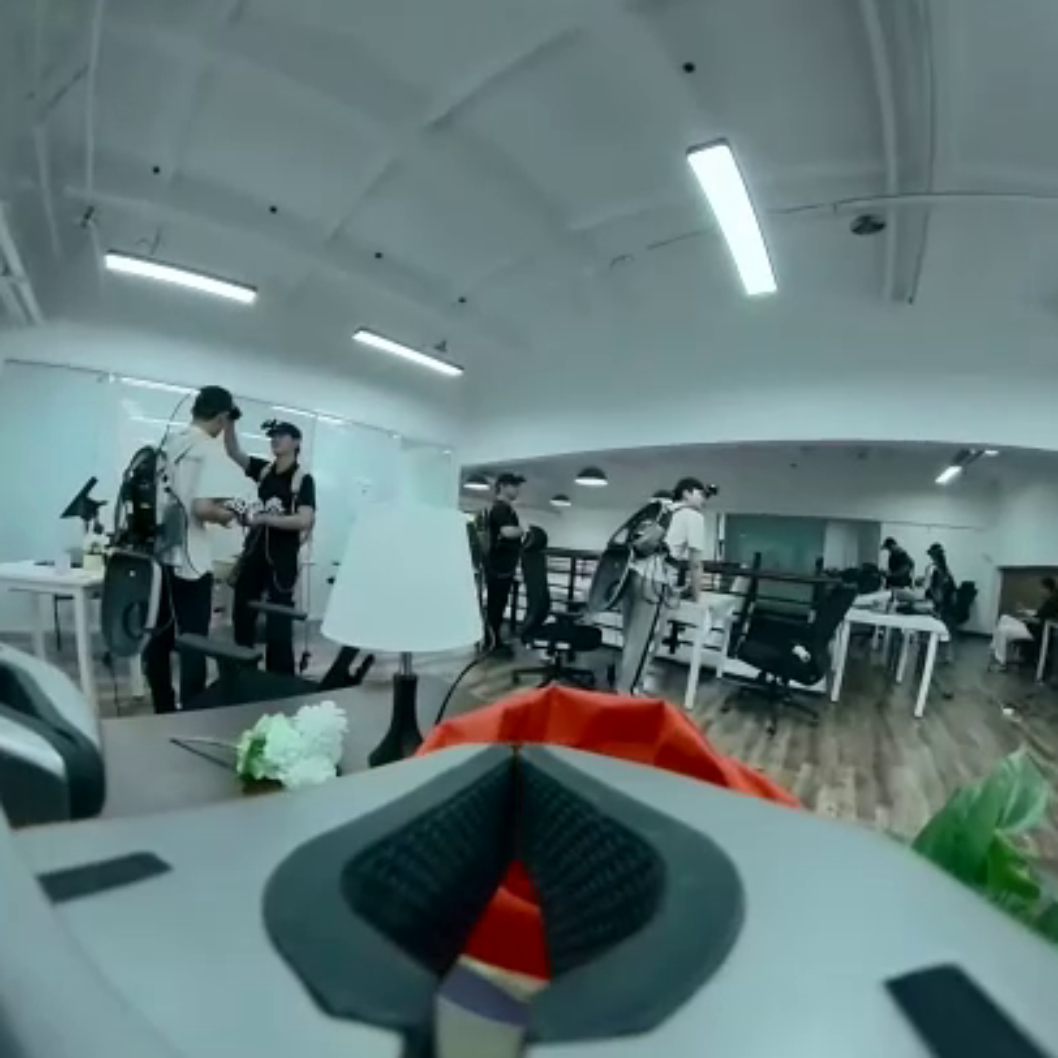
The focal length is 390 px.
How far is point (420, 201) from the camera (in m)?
2.500
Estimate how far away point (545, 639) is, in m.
2.798
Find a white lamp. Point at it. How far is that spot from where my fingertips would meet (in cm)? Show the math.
Where the fingertips would meet: at (500, 740), depth ≈ 10.7 cm
White lamp: at (405, 592), depth ≈ 45.0 cm
Ahead = object depth - fingertip depth = 45.0 - 10.7 = 34.3 cm
Right of the fingertips ≈ -13.4 cm
Down from the fingertips ≈ -1.0 cm
Distance = √(ahead² + right² + down²) = √(34.3² + (-13.4)² + (-1.0)²) = 36.8 cm
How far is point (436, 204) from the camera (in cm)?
253.5
